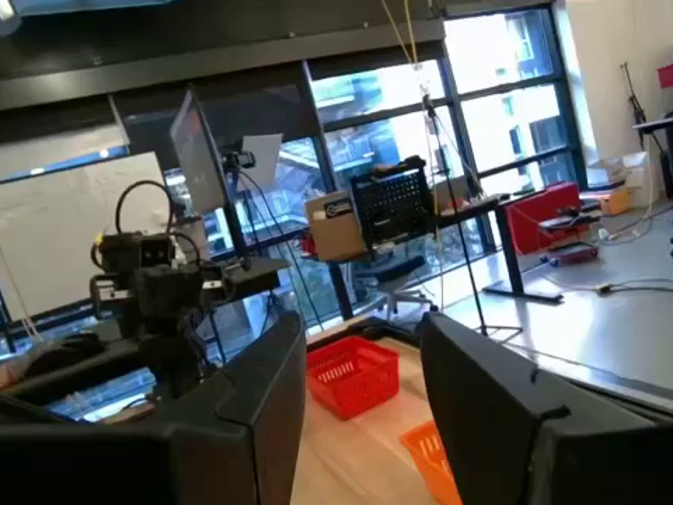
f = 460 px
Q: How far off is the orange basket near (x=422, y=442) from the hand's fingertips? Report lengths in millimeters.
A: 361
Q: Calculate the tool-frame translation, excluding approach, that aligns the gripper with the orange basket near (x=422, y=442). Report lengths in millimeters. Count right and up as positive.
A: [78, -260]
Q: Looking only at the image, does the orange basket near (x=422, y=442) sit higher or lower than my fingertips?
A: lower
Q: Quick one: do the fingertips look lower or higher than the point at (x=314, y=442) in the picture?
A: higher
